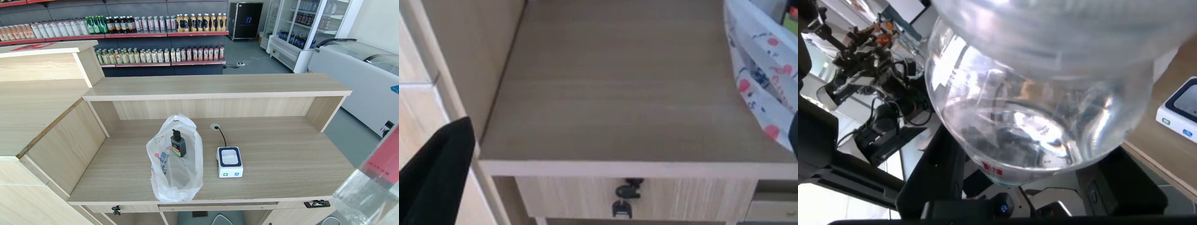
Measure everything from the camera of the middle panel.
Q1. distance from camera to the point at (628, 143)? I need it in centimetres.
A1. 46.4

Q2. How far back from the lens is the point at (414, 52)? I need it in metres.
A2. 0.365

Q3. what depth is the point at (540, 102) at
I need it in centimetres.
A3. 51.6

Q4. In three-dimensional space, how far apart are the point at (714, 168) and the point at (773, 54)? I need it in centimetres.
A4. 12.8

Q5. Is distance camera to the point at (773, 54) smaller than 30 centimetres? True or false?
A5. false

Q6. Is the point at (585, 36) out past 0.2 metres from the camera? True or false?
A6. true

